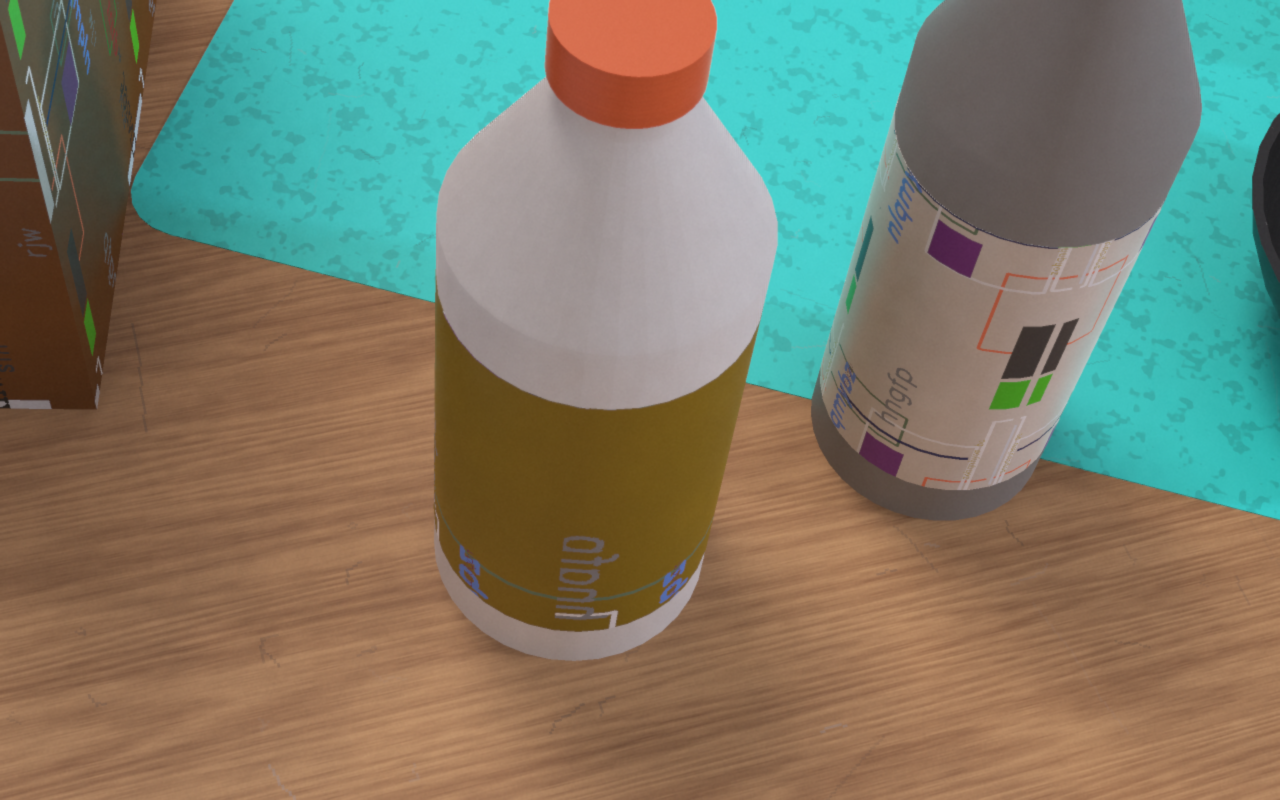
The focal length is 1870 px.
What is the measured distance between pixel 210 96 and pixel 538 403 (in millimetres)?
228

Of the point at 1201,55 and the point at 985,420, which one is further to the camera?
the point at 1201,55

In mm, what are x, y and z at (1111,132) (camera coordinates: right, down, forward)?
(96, -54, 379)

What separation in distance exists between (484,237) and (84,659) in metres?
0.164

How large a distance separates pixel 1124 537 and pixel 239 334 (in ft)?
0.793

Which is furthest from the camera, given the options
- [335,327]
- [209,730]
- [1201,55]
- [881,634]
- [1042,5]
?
[1201,55]

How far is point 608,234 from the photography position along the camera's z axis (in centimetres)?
34.6

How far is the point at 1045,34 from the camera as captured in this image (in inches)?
14.66

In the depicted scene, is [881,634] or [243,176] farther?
[243,176]

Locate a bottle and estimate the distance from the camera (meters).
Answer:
[594,334], 0.354 meters

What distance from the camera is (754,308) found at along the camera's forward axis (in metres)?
0.371

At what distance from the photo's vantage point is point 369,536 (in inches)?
18.58

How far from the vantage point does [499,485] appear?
1.322ft

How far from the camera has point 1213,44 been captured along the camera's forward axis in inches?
23.88

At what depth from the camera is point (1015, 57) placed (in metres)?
0.377

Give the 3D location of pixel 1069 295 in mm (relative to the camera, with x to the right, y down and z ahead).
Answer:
(95, -23, 415)

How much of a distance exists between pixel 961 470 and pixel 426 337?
0.148 m

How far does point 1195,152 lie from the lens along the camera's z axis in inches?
22.73
